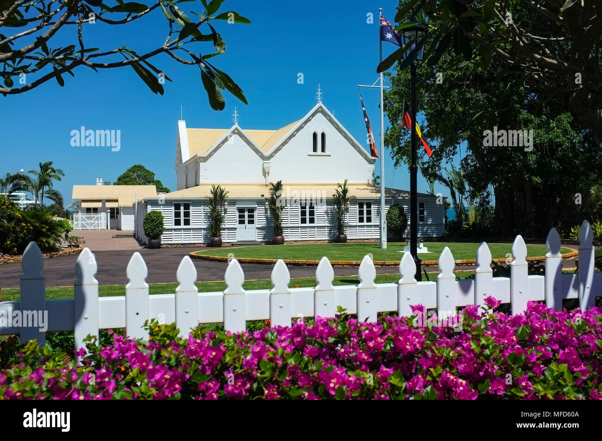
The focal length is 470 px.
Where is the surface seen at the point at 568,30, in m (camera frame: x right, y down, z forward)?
(2.63, -1.86, 4.64)

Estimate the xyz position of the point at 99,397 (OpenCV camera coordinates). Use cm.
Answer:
(-105, 92, 247)

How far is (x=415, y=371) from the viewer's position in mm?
3068

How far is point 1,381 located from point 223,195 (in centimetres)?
2711

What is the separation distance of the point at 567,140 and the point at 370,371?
2714 cm

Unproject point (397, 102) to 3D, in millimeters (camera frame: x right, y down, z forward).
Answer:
(6411, -7841, 31469)

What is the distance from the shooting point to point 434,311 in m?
4.22

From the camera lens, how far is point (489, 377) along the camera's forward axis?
2.86 m

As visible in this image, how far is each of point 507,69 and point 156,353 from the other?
5.21 metres

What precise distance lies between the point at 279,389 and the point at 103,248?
2629 cm

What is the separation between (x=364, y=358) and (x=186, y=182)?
36.0 m

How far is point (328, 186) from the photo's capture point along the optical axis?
110ft

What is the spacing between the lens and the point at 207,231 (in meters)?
29.4

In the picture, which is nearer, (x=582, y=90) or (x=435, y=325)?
(x=435, y=325)

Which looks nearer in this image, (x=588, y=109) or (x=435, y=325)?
(x=435, y=325)

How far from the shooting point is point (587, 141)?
27.6 m

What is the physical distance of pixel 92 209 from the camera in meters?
55.9

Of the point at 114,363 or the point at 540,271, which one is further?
the point at 540,271

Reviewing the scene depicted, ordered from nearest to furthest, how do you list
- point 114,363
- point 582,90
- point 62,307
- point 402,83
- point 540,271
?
point 114,363, point 62,307, point 582,90, point 540,271, point 402,83

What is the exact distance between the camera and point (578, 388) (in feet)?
9.32

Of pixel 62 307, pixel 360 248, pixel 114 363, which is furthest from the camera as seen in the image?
pixel 360 248

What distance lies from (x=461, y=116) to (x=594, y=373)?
26055 millimetres

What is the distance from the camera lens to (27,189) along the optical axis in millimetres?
44375
